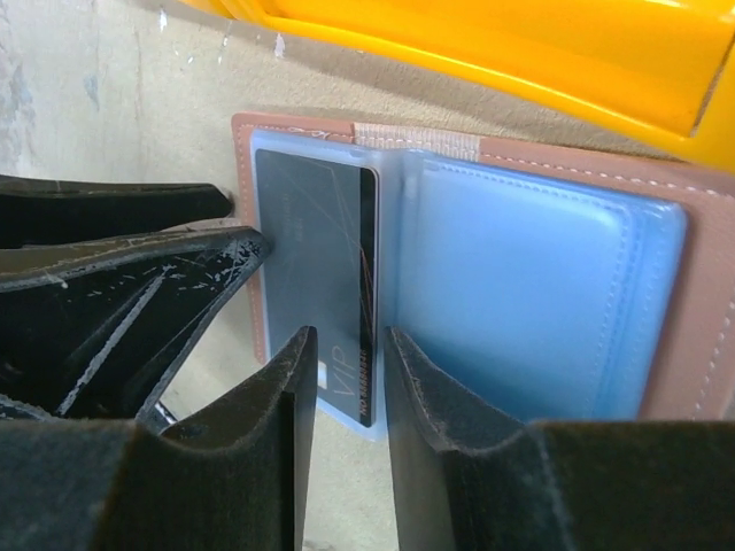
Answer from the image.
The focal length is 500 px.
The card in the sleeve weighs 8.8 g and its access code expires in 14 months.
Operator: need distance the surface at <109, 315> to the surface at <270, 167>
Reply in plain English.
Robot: It's about 6.8 cm.
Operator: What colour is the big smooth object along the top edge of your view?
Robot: Yellow-orange
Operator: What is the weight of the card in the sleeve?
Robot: 8.8 g
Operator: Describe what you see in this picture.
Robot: Black gripper fingers are around a dark card marked VIP that sits in a translucent blue sleeve with a pinkish-brown stitched border, with a yellow object at the top.
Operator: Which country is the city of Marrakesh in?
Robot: Marrakesh is in Morocco.
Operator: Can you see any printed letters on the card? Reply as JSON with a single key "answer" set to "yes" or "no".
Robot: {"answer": "yes"}
